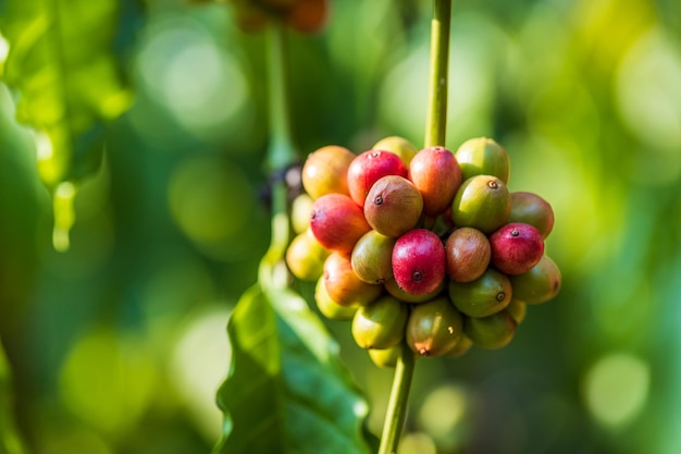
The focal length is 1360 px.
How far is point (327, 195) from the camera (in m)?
0.297
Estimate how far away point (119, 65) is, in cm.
39.6
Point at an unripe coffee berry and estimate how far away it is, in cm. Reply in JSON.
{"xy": [393, 206], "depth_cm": 28.0}
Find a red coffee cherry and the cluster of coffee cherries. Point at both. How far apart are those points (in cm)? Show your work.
Red coffee cherry: pixel (435, 178), depth ≈ 28.5 cm
Cluster of coffee cherries: pixel (421, 245), depth ≈ 28.0 cm
Offset in the image plane ≈ 1.4 cm
Depth offset = 28.5 − 28.0 = 0.5 cm
Distance = √(offset in the image plane² + depth offset²) = √(1.4² + 0.5²) = 1.5 cm
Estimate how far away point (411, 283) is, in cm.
28.0
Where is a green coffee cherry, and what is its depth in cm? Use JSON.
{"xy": [482, 294], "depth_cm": 28.5}
